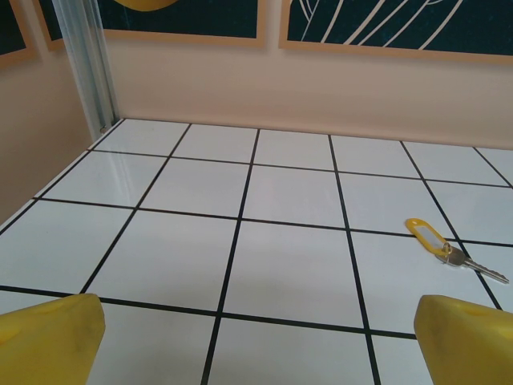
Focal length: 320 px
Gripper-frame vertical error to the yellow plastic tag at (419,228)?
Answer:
You'd move 0.086 m down.
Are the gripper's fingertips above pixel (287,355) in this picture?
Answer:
Yes.
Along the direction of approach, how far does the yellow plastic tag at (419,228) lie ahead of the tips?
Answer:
That'd be 0.181 m.
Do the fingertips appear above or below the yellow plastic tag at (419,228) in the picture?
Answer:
The fingertips appear below the yellow plastic tag at (419,228) in the picture.
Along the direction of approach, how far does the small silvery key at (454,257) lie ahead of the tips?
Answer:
That'd be 0.145 m.
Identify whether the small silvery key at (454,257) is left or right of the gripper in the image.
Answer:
My answer: right.
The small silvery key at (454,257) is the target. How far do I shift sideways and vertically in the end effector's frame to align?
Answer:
Move the gripper 0.166 m right and 0.092 m down.
